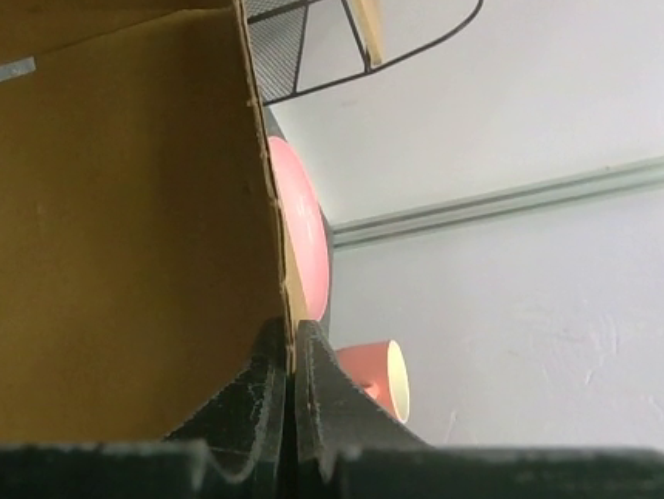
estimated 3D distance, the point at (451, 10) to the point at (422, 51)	52 millimetres.
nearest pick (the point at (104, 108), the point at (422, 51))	The point at (104, 108).
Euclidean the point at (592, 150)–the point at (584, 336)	242 millimetres.
